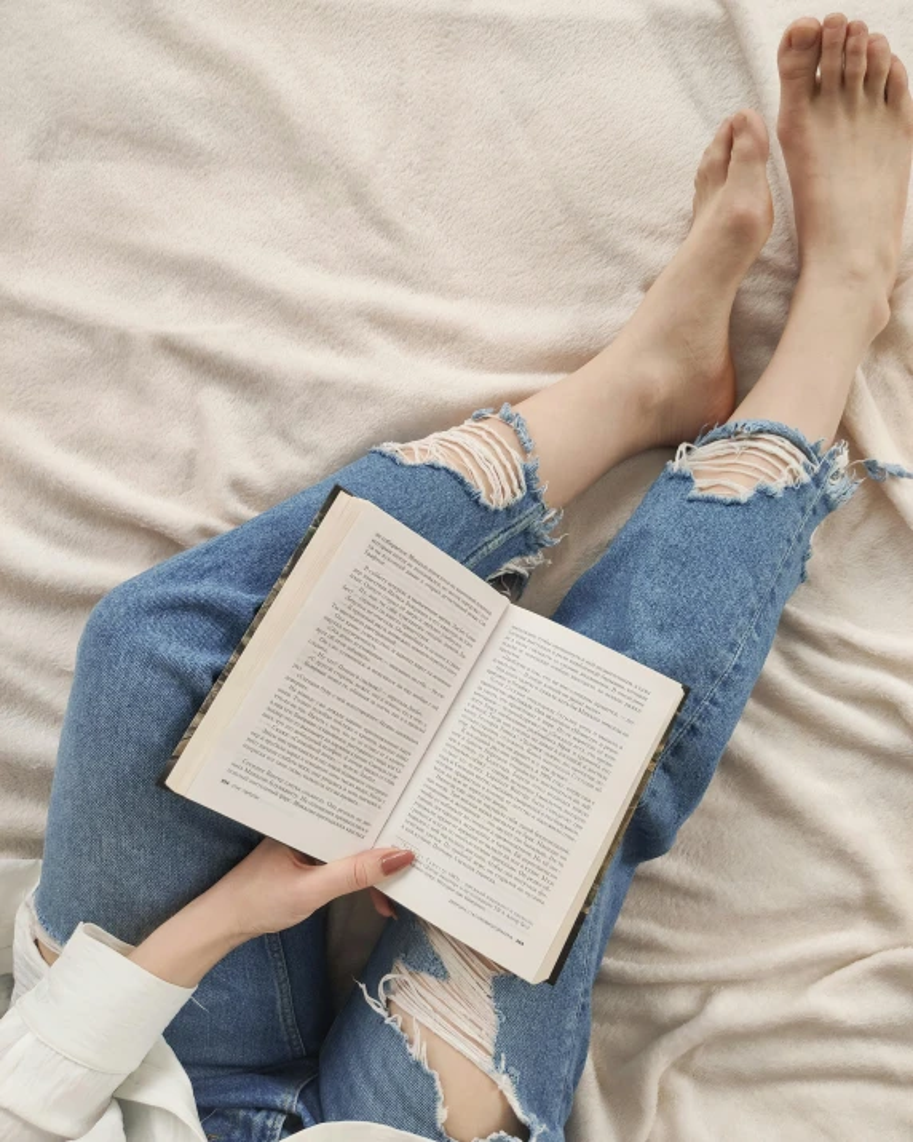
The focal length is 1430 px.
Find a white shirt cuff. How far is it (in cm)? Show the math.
Pixel: (101, 1005)
Edges: (32, 989), (171, 1019)
Apparent size = √((171 − 32)² + (1019 − 989)²) = 142 px
Actual size ≈ 8.7 cm
Distance = focal length × actual size / apparent size = 1430 × 8.7 / 142 = 87.6 cm
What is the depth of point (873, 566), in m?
1.052
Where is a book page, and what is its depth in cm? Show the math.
Pixel: (527, 786)
Edges: (457, 936), (591, 642)
Apparent size = √((591 − 457)² + (936 − 642)²) = 323 px
Actual size ≈ 20.0 cm
Distance = focal length × actual size / apparent size = 1430 × 20.0 / 323 = 88.5 cm
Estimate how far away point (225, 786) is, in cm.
84.1
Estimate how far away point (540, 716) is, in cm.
89.3
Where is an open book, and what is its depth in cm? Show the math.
Pixel: (431, 737)
Edges: (249, 631), (608, 842)
Apparent size = √((608 − 249)² + (842 − 631)²) = 416 px
Actual size ≈ 25.6 cm
Distance = focal length × actual size / apparent size = 1430 × 25.6 / 416 = 88.0 cm
